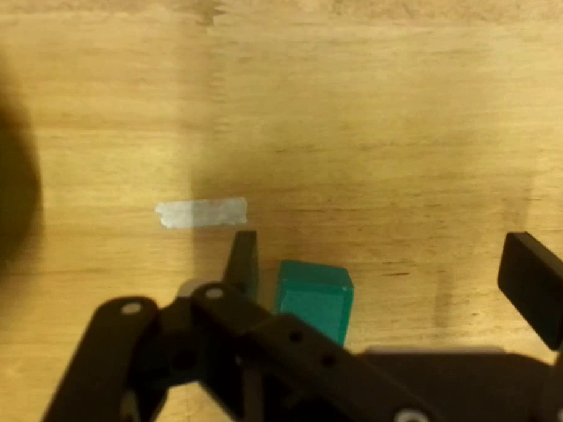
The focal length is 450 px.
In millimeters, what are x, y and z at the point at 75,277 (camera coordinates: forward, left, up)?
(219, 98, -32)

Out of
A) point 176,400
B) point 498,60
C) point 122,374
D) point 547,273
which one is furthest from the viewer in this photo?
point 176,400

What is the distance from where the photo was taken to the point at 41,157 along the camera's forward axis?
20.5 cm

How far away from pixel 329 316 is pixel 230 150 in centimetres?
8.5

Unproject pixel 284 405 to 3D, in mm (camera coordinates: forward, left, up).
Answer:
(103, -1, -44)

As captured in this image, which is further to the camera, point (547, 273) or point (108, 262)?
point (108, 262)

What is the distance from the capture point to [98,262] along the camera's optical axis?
8.57 inches

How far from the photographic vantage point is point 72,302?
8.77 inches

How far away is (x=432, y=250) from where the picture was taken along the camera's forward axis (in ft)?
0.710

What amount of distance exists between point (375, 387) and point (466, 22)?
171mm

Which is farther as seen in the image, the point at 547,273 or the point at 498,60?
the point at 498,60

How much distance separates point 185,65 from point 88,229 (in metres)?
0.088

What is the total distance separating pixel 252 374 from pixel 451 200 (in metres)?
0.149

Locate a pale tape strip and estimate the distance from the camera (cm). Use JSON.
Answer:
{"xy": [203, 213], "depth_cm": 21.2}

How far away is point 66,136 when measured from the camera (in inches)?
7.97

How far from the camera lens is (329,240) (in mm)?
215

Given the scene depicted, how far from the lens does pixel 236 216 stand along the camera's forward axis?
212 mm

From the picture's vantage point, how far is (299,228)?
0.214 m
